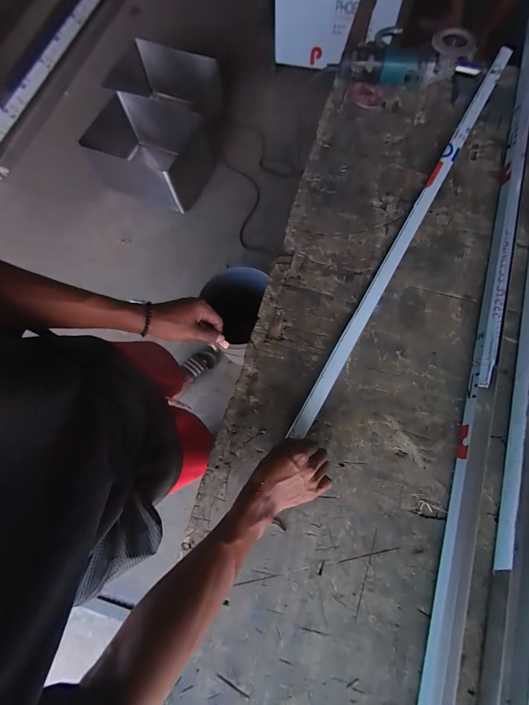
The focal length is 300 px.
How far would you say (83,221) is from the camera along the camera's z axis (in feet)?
5.487

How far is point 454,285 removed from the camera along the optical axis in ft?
1.991

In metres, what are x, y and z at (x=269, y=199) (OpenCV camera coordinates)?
(0.031, -0.923, 1.803)

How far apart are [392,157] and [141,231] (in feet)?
4.357

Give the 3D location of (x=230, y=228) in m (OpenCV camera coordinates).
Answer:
(-0.175, -0.639, 1.539)

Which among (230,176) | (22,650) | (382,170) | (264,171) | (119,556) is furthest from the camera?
(264,171)

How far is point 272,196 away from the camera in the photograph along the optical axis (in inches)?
70.71

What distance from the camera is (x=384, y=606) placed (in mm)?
463

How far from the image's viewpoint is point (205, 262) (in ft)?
5.129

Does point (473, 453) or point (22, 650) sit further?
point (473, 453)

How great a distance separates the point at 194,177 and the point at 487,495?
5.571 ft

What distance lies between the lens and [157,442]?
0.472 metres

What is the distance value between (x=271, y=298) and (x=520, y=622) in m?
0.651

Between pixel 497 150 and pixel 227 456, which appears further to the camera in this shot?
pixel 497 150

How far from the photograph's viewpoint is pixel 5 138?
5.665ft

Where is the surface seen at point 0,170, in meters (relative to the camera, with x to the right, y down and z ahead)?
(-1.536, -1.060, 1.737)

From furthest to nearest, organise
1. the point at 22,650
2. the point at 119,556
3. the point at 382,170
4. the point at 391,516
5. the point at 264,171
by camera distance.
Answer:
the point at 264,171, the point at 382,170, the point at 391,516, the point at 119,556, the point at 22,650

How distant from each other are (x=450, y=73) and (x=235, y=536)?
1057mm

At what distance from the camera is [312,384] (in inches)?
21.72

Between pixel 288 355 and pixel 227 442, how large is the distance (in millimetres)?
196

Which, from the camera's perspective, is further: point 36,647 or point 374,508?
point 374,508

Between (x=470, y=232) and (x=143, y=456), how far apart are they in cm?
76.2

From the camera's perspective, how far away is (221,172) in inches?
60.72
